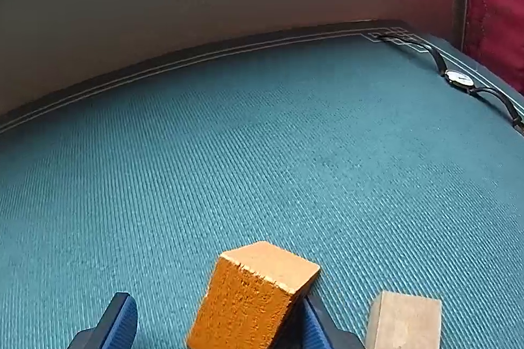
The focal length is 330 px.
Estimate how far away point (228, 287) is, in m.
0.109
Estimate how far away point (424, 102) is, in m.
0.210
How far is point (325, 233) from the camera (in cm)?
14.8
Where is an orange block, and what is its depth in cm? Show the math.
Location: (257, 282)
Edge pixels: (209, 280), (281, 324)
Apparent span = sqrt((281 - 209)**2 + (324 - 280)**2) = 84 px
Real span ~ 2.8 cm
Distance from the camera = focal length * real span / apparent span = 330 * 2.8 / 84 = 11.0 cm
